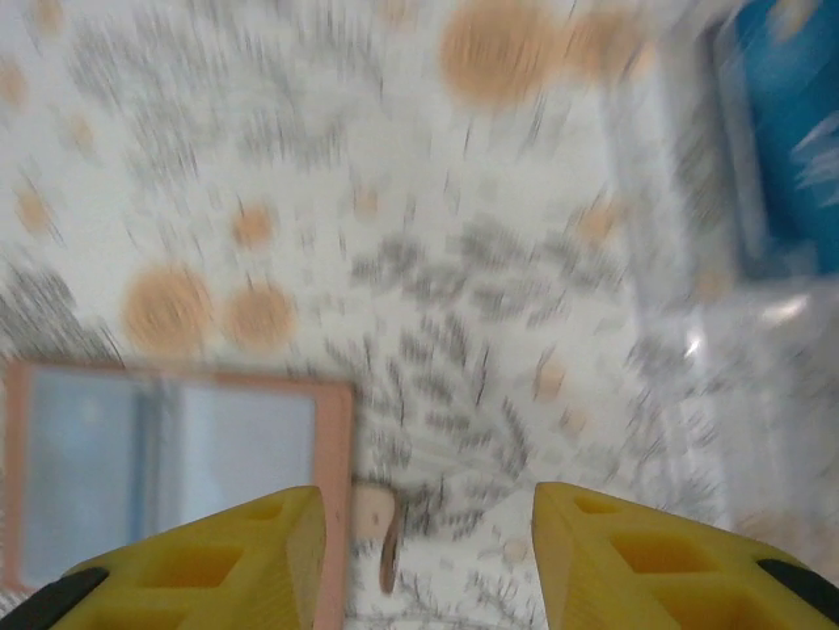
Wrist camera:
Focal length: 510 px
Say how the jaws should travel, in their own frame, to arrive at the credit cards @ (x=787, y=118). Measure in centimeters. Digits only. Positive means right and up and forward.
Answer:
+10.3, +6.1, +8.4
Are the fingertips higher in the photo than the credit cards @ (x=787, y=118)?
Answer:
no
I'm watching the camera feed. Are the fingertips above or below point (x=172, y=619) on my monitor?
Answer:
above
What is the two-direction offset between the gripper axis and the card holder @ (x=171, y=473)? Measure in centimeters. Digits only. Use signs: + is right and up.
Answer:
-10.6, -7.8
